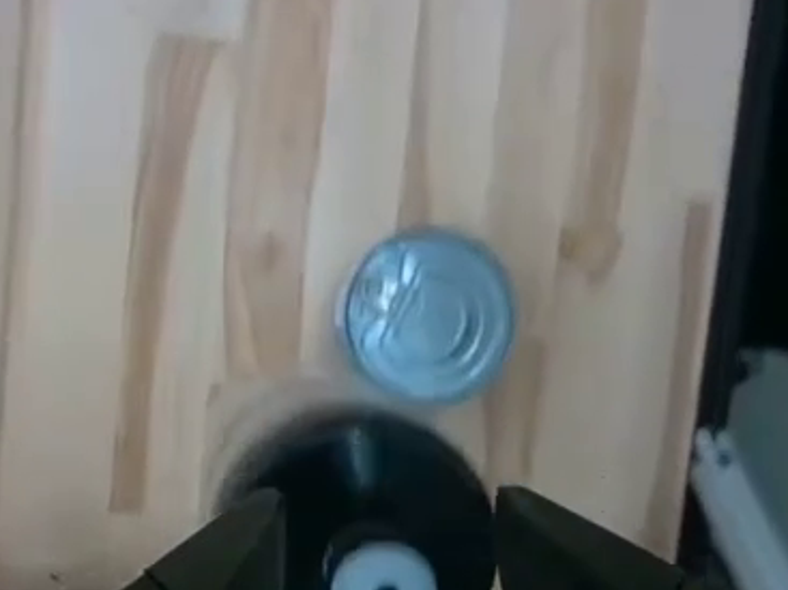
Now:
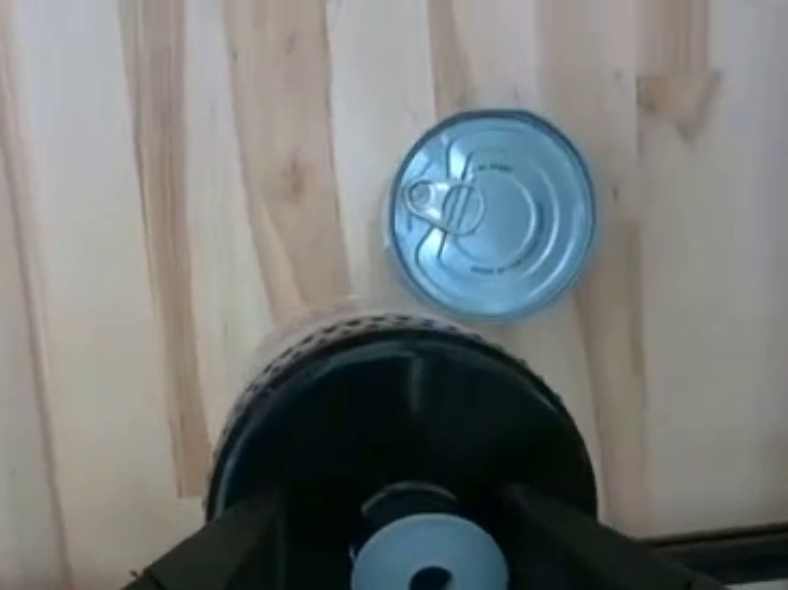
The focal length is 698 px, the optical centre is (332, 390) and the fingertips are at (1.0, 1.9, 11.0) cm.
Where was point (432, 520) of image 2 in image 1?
[391, 547]
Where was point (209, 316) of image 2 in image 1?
[171, 351]
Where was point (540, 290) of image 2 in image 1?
[458, 387]
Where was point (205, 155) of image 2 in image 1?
[195, 216]
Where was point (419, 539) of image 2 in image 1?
[381, 561]
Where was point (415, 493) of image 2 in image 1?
[374, 530]
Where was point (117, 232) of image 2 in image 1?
[102, 264]
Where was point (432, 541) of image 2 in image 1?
[389, 564]
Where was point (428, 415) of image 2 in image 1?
[382, 480]
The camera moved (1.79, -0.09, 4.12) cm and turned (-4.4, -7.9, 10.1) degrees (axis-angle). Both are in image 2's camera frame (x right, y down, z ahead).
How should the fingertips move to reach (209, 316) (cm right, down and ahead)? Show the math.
Same point in image 1: (171, 351)
Lens distortion: small
Corrected for the turn = (171, 351) rotated by (4.4, 7.9, -10.1) degrees = (260, 319)
Disparity in x = 260 - 209 = 51 px
Pixels from centre = 260 - 332 = -72 px
Depth = (focal length * move right - pixels from centre * move ahead) / disparity = (698 * 1.79 - (-72) * 4.12) / 51 = (1249.42 - (-296.64)) / 51 = 1546.06 / 51 = 30.3 cm
Right of the camera = (x - centre x) * depth / focal length = (209 - 332) * 30.3 / 698 = -5.3 cm
Down from the camera = (y - centre y) * depth / focal length = (316 - 390) * 30.3 / 698 = -3.2 cm
Offset = (right, down, depth) - fingertips = (-5.3, -3.2, 30.3) - (1.0, 1.9, 11.0) = (-6.3, -5.1, 19.3) cm
Between the fingers? no
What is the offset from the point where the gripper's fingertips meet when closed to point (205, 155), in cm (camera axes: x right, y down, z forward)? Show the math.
Same point in image 1: (195, 216)
Lens distortion: small
Corrected for the turn = (195, 216) rotated by (4.4, 7.9, -10.1) degrees = (258, 181)
Disparity in x = 258 - 205 = 53 px
Pixels from centre = 258 - 332 = -74 px
Depth = (focal length * move right - pixels from centre * move ahead) / disparity = (698 * 1.79 - (-74) * 4.12) / 53 = (1249.42 - (-304.88)) / 53 = 1554.3 / 53 = 29.3 cm
Right of the camera = (x - centre x) * depth / focal length = (205 - 332) * 29.3 / 698 = -5.3 cm
Down from the camera = (y - centre y) * depth / focal length = (155 - 390) * 29.3 / 698 = -9.9 cm
Offset = (right, down, depth) - fingertips = (-5.3, -9.9, 29.3) - (1.0, 1.9, 11.0) = (-6.3, -11.8, 18.3) cm
Between the fingers? no
